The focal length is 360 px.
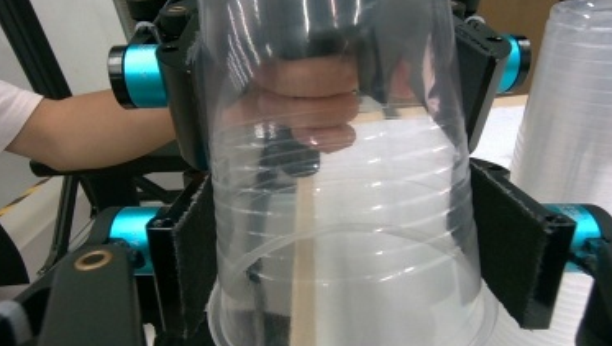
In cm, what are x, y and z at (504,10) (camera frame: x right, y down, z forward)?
(81.3, -66.5, 144.4)

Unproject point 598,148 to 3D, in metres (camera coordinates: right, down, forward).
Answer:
(0.109, -0.009, 0.133)

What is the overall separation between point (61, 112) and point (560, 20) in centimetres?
42.8

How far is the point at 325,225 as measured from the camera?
0.233ft

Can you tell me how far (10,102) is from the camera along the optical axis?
357mm

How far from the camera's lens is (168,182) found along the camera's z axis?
5.369ft

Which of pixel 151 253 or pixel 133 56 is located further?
pixel 133 56

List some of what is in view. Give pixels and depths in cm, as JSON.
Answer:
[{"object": "cup", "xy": [342, 215], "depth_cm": 7.1}]

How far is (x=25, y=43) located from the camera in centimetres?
122.2

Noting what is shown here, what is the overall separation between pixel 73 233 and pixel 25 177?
20.52 inches

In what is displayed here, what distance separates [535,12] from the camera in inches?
57.45

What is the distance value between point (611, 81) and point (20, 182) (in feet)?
6.754

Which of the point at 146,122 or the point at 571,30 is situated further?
the point at 146,122

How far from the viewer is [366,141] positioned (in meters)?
0.071

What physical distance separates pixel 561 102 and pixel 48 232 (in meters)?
1.671

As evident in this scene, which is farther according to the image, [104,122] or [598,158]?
[104,122]

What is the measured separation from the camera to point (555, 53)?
0.133m

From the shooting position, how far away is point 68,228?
128.4 cm
